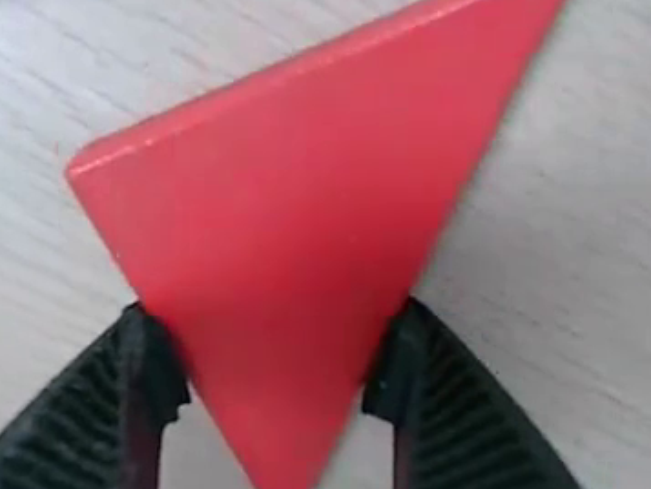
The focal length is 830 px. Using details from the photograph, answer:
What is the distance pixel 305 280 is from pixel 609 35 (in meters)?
0.05

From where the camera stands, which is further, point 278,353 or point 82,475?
point 278,353

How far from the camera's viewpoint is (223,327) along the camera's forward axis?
4.70 inches

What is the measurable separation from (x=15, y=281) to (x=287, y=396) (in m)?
0.04

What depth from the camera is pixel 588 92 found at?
0.340 ft

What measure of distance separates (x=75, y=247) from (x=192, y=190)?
0.02 metres

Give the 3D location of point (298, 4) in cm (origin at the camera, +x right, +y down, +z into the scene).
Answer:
(-0.3, -2.9, 10.0)

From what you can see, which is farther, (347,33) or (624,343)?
(624,343)

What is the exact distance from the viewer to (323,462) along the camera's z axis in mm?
134

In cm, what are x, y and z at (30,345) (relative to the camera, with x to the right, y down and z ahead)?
(-4.5, 1.5, 12.6)

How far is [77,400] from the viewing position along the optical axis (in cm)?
10.3

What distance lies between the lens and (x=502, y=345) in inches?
4.83

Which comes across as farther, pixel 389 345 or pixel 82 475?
pixel 389 345

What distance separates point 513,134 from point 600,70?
1.3cm

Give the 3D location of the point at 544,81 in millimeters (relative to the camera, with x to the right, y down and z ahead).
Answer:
(27, -20, 103)

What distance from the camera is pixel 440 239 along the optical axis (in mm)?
115

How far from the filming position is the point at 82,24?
10.2 cm

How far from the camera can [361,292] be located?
11.7cm

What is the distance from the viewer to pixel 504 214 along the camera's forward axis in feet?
0.37
